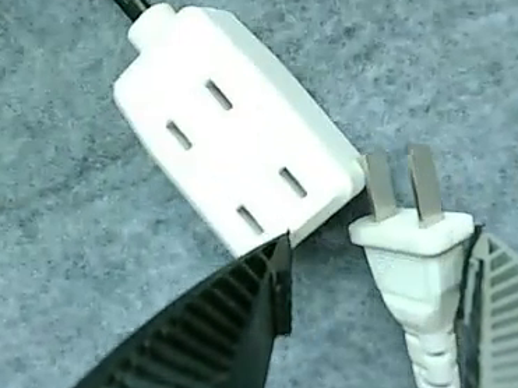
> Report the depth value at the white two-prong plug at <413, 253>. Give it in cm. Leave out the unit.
11.7
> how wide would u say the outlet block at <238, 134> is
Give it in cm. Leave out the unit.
3.3
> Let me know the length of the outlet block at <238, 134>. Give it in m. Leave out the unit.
0.057
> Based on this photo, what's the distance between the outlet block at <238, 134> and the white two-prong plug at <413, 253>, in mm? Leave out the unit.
41
